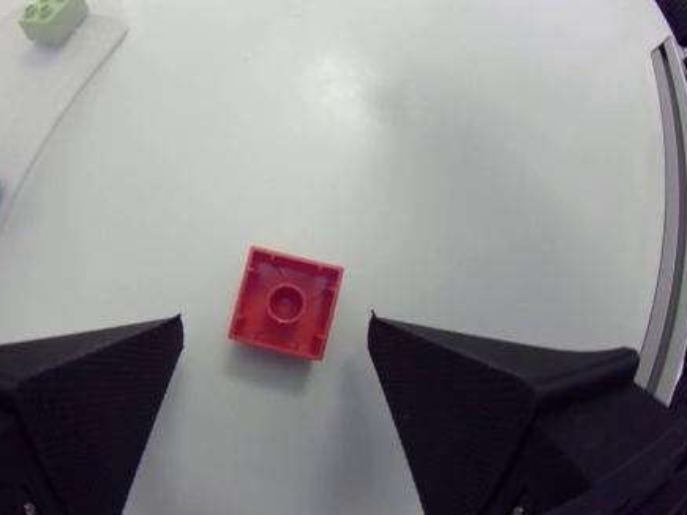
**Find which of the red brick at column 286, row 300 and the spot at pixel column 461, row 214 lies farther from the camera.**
The spot at pixel column 461, row 214.

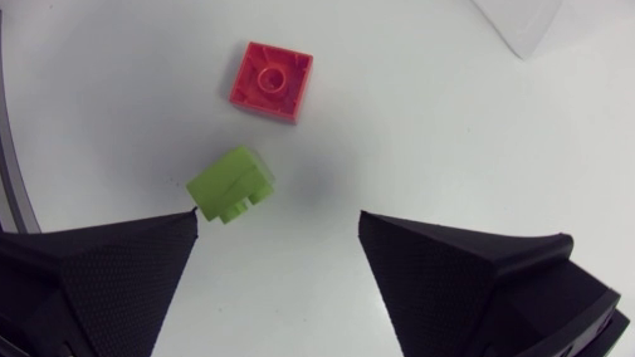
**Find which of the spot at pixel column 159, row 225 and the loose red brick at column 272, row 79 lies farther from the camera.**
The loose red brick at column 272, row 79.

